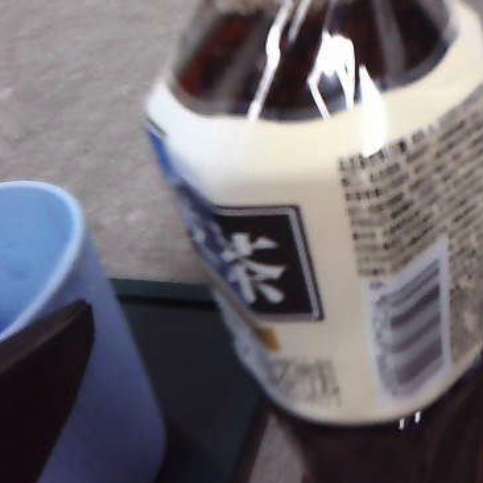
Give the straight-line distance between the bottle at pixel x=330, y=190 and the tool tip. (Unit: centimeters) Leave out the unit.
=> 5.6
